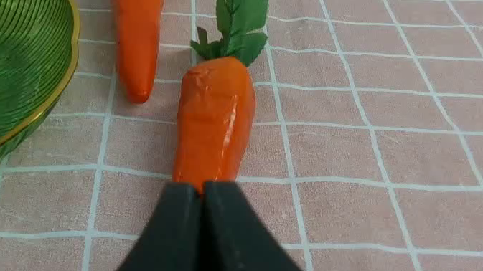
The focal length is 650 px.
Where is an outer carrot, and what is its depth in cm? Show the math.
Pixel: (218, 92)
Opposite edges: (189, 70), (251, 81)
Size in the image = sqrt((251 - 189)^2 + (81 - 70)^2) = 63 px
Actual size ≈ 3.2 cm
Depth = focal length * actual size / size in the image = 650 * 3.2 / 63 = 33.0 cm
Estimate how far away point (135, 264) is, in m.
0.09
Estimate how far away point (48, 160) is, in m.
0.32
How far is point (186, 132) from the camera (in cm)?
30.6
